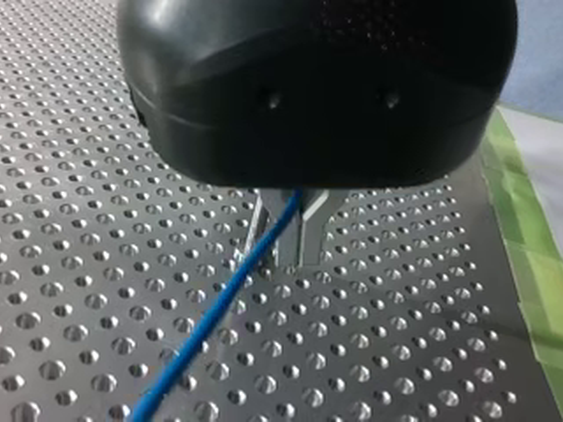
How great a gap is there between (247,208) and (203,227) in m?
0.040

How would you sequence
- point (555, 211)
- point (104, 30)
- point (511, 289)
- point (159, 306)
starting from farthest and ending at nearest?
point (104, 30)
point (555, 211)
point (511, 289)
point (159, 306)

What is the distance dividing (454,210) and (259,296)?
0.189 metres

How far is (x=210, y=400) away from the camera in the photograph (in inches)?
8.02

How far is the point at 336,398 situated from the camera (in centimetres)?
22.0

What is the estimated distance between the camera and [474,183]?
0.434 metres

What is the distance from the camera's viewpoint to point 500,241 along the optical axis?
36.5 cm

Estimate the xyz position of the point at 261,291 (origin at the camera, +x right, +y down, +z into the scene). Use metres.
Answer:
(-0.010, 0.040, 0.264)

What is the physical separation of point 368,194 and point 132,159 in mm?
162

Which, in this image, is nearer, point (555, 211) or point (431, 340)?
point (431, 340)

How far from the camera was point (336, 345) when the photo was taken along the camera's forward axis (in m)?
0.246

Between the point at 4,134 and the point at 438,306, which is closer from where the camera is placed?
the point at 438,306

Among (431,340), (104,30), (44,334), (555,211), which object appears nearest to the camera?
(44,334)

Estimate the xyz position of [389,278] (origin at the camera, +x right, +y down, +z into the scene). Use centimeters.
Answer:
(6.0, 3.8, 29.9)

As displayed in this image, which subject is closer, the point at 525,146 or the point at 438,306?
the point at 438,306

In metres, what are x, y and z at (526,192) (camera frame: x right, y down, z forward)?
(0.199, -0.015, 0.446)

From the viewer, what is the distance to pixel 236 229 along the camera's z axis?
303mm

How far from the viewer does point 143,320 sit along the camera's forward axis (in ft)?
0.750

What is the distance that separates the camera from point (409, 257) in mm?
321

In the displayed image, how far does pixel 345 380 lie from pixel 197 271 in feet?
0.294

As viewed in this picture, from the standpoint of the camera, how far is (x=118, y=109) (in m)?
0.395

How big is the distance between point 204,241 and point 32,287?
90mm

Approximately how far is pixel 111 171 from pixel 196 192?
0.173 feet
